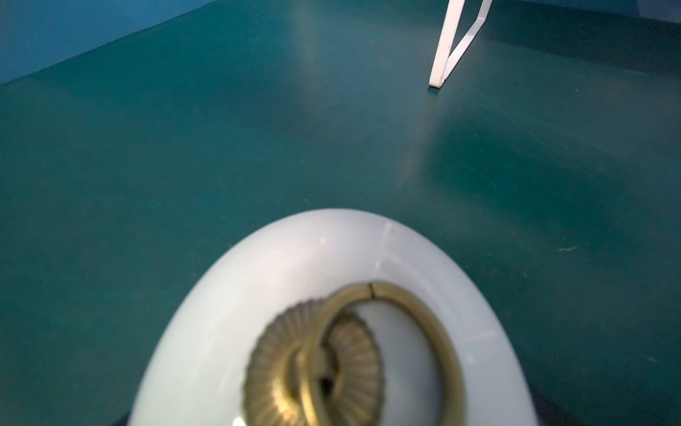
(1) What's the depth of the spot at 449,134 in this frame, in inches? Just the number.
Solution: 8.7
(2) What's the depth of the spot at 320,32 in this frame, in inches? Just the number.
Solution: 14.8
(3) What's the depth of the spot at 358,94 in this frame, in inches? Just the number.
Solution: 10.4
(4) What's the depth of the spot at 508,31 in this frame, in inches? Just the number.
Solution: 14.4
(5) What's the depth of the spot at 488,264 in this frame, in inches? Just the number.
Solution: 5.7
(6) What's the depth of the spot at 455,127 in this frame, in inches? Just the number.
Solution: 8.9
